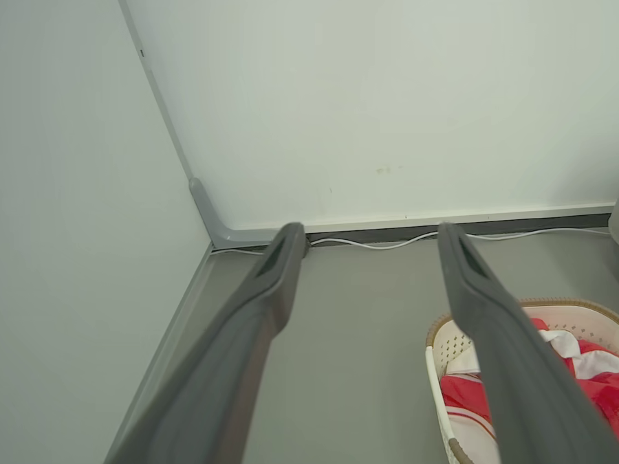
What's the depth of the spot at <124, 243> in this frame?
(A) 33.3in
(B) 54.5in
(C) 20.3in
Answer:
(C)
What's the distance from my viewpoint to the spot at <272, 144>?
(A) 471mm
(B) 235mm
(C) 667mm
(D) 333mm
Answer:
(C)
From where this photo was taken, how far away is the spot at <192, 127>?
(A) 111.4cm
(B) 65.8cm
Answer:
(B)
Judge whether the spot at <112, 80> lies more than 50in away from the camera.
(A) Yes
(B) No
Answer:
(B)
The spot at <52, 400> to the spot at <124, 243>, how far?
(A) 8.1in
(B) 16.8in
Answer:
(A)
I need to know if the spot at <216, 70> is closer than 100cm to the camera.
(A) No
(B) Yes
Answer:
(B)
